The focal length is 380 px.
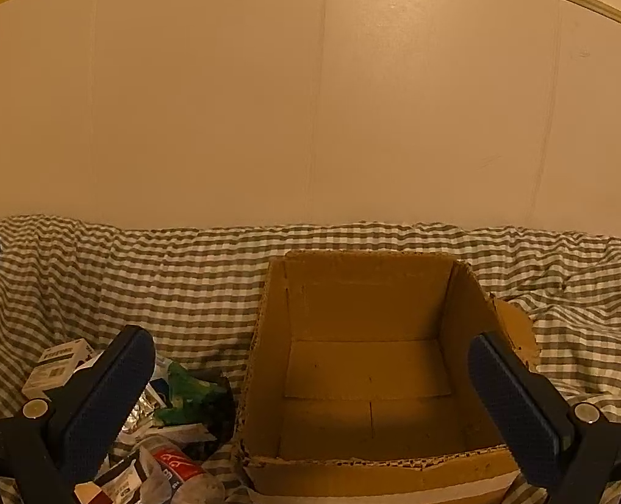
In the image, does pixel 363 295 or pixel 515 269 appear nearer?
pixel 363 295

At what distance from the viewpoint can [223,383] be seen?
40.2 centimetres

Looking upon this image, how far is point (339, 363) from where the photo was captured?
1.559 ft

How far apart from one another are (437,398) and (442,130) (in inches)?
15.45

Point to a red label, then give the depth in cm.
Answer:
(182,477), 27.8 cm

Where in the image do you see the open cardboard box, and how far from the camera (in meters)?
[460, 474], 0.221 meters

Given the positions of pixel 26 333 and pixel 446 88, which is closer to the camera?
pixel 26 333

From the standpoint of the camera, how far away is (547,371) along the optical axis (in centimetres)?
36.7

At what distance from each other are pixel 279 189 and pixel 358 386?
12.78 inches

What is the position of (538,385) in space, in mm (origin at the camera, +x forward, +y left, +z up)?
(78, -57, -35)

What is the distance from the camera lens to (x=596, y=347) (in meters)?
0.341

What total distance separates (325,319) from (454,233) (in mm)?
240

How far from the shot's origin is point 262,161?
0.579 metres

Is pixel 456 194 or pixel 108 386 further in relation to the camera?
pixel 456 194

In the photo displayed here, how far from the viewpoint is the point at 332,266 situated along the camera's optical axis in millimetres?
454

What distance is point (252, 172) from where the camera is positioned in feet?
1.928

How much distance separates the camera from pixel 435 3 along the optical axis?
0.456 m

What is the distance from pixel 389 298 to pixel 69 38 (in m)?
0.675

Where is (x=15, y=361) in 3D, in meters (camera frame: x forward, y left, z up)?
(0.364, 0.379, -0.152)
